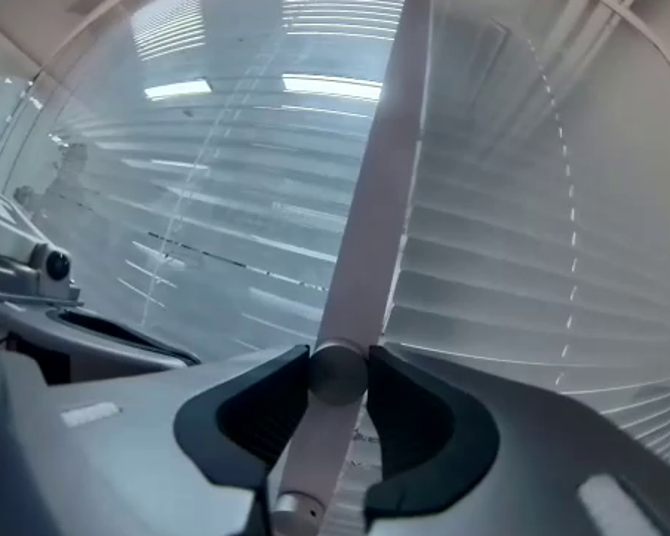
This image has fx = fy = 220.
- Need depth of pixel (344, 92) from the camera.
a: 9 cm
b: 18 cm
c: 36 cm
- b: 18 cm
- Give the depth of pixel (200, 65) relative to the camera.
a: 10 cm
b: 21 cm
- b: 21 cm
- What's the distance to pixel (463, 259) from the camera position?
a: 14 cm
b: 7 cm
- a: 14 cm
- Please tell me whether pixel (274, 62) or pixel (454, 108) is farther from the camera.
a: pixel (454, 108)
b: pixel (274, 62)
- b: pixel (274, 62)
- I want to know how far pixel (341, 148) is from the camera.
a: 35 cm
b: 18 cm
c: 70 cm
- b: 18 cm
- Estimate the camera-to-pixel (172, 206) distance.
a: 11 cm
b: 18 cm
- b: 18 cm
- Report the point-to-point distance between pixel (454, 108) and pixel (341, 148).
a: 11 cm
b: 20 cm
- a: 11 cm
